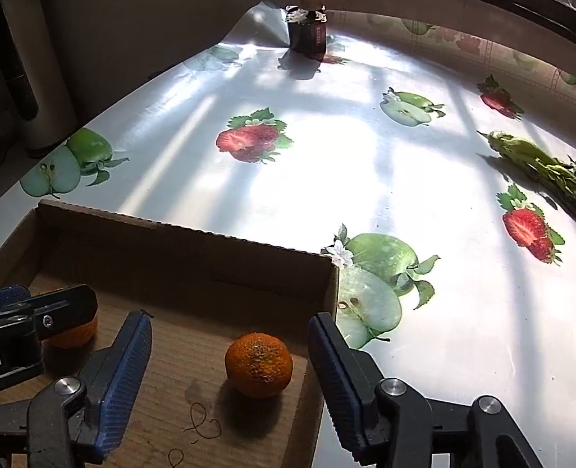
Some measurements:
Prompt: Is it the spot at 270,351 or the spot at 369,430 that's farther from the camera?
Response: spot at 270,351

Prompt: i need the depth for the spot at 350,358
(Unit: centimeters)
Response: 9.6

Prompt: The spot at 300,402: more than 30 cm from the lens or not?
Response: No

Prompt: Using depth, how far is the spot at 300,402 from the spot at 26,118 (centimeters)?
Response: 188.7

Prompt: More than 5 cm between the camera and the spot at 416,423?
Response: Yes

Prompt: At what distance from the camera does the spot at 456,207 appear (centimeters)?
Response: 25.6

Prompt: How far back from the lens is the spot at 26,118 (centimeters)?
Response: 131.5

